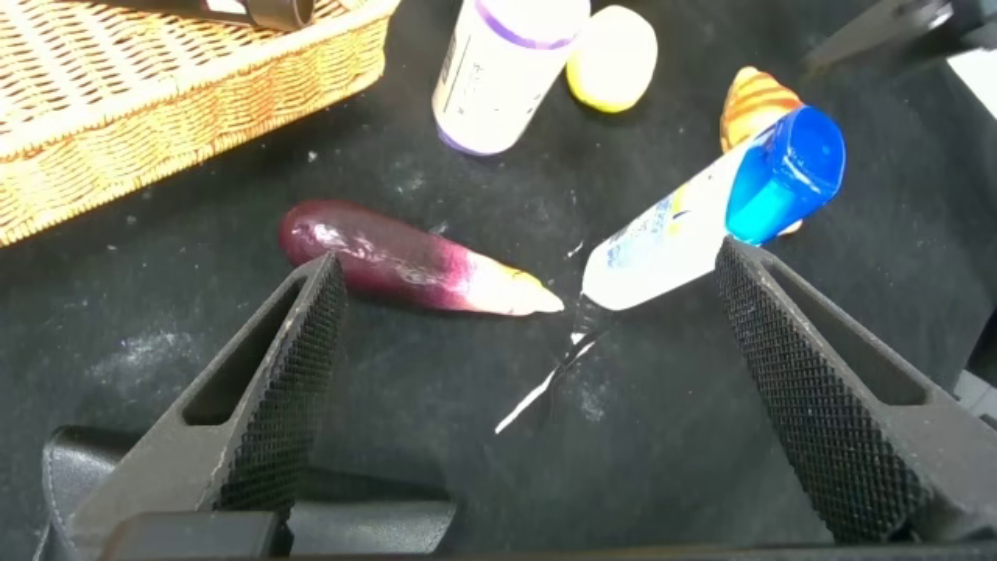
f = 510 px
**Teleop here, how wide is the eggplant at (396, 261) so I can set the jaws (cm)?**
4.0 centimetres

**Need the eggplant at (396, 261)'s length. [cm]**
15.3 centimetres

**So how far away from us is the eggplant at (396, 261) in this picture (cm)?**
26.8 centimetres

